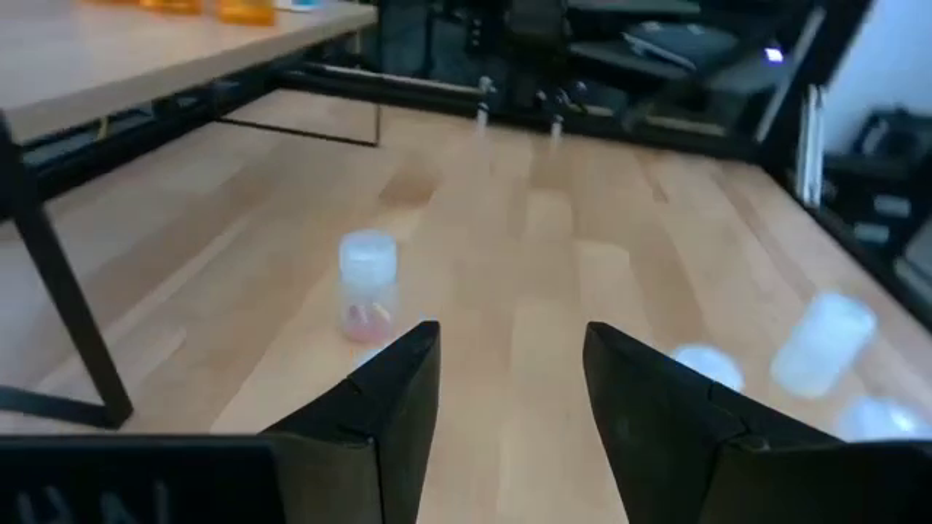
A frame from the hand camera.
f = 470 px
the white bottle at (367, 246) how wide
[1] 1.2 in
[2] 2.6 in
1
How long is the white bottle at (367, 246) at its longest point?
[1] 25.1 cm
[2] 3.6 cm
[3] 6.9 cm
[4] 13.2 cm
3
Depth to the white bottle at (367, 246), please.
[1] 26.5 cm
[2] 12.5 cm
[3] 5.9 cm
1
